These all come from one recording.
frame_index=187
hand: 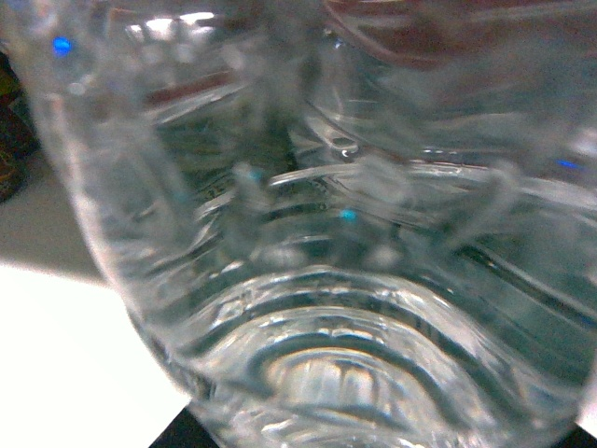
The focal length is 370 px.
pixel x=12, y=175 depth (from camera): 11.8 inches.
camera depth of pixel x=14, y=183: 11.8 inches.
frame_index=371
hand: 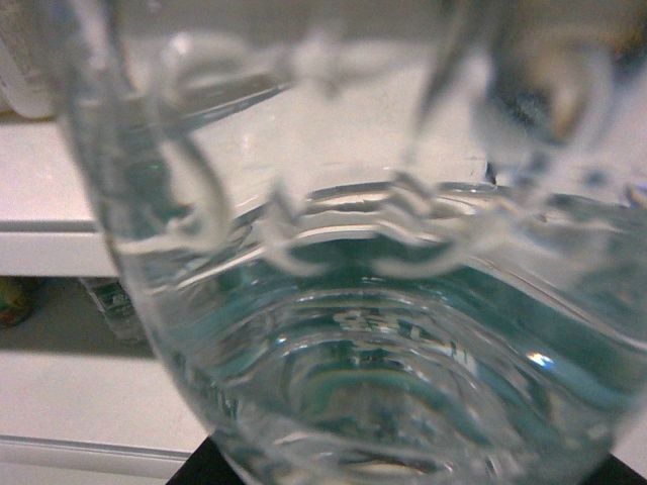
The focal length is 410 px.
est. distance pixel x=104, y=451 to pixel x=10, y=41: 15.7 inches.
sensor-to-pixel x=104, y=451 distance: 17.1 inches.
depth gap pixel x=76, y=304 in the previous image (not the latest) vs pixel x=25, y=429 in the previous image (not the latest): 1.7 inches.
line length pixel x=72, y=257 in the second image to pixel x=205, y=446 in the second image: 7.7 inches.
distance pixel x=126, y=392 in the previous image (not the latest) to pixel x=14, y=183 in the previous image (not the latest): 8.7 inches.
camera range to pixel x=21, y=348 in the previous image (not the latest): 8.3 inches.
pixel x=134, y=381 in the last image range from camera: 19.5 inches.
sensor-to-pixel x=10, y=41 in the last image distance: 12.0 inches.
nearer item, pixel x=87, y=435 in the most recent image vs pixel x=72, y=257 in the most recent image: Pixel x=72, y=257 in the most recent image.
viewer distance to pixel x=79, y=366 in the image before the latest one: 7.8 inches.
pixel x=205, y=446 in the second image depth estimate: 3.4 inches.
